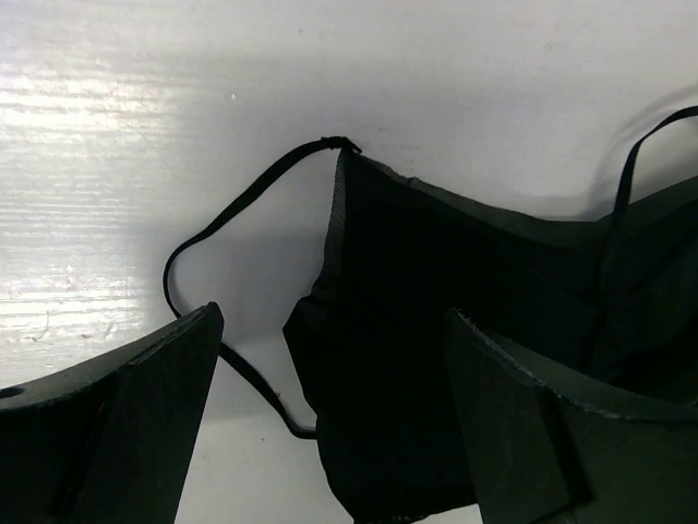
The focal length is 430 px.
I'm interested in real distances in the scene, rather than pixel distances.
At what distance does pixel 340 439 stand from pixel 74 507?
120mm

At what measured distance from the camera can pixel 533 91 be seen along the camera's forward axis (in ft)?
0.59

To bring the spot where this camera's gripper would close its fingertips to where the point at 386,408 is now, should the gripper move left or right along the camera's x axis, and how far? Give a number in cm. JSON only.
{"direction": "right", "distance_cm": 2.3}

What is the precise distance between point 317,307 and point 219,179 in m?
0.06

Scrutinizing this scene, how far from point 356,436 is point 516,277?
0.09 m

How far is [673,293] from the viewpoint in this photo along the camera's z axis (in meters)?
0.20

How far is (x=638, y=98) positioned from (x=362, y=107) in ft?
0.44

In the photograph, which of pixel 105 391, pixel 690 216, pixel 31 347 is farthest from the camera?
pixel 690 216

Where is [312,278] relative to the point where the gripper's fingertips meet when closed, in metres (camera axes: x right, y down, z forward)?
(-0.008, -0.012, 0.026)

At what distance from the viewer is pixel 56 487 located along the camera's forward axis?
0.07m

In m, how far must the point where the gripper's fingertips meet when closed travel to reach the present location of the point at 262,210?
0.05

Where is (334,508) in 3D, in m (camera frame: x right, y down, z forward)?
(-0.007, 0.121, 0.211)

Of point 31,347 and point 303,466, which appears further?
point 303,466

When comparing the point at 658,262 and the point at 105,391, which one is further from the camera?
the point at 658,262

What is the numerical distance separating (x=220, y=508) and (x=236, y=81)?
182mm

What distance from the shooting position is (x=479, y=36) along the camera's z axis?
16.6cm

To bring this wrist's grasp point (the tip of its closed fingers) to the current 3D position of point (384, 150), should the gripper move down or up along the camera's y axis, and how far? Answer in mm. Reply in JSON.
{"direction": "up", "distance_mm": 63}

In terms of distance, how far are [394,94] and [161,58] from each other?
0.08 meters

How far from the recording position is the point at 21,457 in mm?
60

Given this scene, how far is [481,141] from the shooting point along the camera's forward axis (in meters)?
0.18

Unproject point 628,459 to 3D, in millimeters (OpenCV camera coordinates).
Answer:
(35, 24, 52)

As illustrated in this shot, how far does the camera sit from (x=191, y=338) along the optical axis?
122 mm

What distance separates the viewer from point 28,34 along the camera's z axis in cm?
12.7

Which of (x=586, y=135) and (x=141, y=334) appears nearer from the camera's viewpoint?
(x=141, y=334)

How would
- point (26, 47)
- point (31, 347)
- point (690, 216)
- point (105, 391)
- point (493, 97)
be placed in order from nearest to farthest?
1. point (105, 391)
2. point (26, 47)
3. point (31, 347)
4. point (493, 97)
5. point (690, 216)

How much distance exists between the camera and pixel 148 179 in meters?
0.15

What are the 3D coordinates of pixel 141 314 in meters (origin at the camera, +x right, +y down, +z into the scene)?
(-0.078, 0.019, 0.160)
